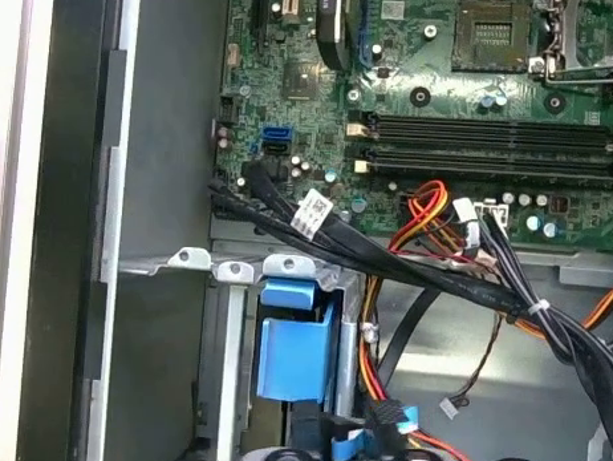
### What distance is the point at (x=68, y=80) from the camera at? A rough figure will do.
Approximately 17 centimeters.

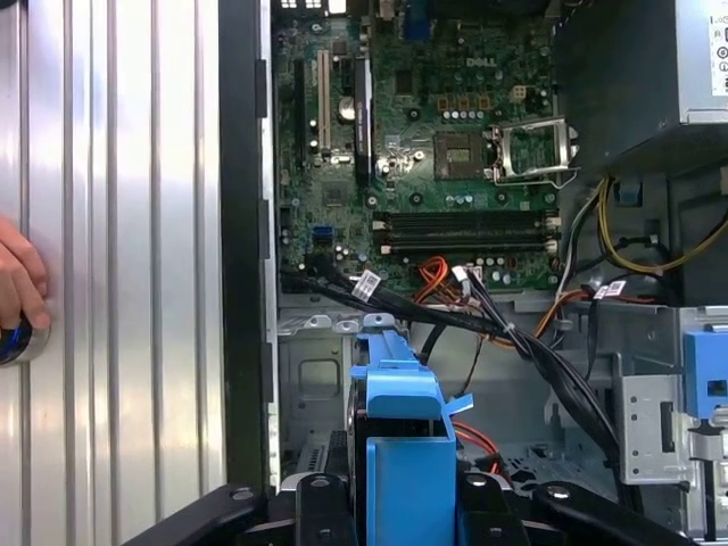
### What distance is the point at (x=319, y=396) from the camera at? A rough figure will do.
Approximately 41 centimeters.

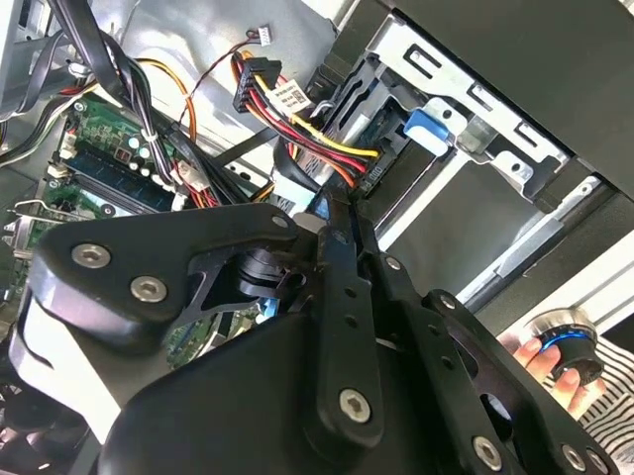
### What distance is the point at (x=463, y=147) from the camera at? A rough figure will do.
Approximately 15 centimeters.

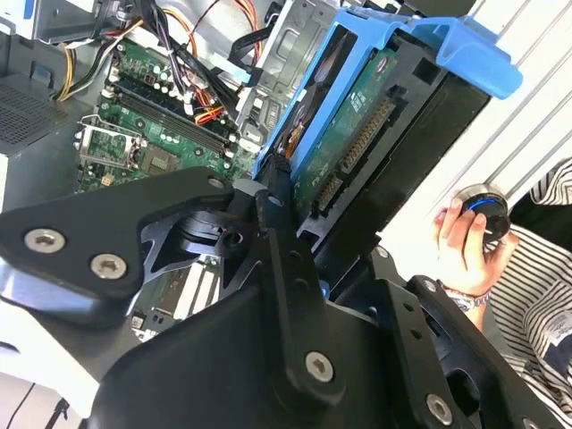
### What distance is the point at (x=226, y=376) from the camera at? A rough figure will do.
Approximately 6 centimeters.

